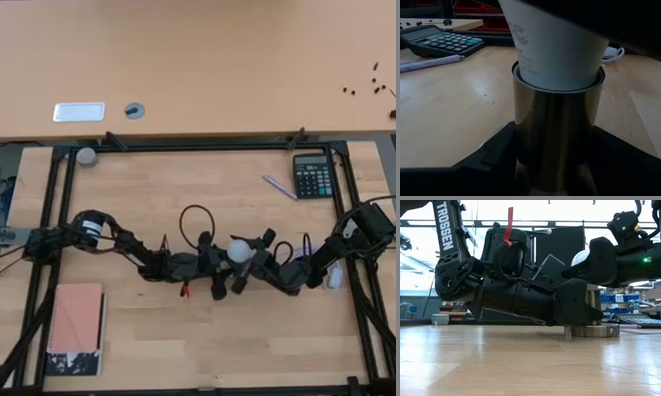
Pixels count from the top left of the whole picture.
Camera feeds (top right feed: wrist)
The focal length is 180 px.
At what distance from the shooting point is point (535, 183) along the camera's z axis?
0.10m

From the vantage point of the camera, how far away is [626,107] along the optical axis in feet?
0.62

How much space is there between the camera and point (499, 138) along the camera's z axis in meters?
0.08

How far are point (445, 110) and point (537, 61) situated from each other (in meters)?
0.16

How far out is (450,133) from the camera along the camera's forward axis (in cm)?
15.9

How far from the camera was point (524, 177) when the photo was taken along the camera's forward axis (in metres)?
0.10

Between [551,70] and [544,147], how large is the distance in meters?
0.04

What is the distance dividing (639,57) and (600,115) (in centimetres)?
24.1

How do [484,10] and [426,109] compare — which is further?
[484,10]

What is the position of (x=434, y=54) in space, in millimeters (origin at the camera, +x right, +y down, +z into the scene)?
(-187, -85, 345)

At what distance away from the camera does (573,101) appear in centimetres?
6.9

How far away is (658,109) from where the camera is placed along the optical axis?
0.19 m

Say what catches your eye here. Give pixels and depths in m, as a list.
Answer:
- brass-coloured cylindrical metal socket (556, 138): 0.078 m

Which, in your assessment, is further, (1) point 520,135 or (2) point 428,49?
(2) point 428,49

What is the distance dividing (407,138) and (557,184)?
137mm

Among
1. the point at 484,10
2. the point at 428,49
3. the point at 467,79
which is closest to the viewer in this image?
the point at 467,79

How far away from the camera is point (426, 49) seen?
0.34 metres

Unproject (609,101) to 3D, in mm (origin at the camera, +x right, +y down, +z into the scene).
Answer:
(92, 4, 201)
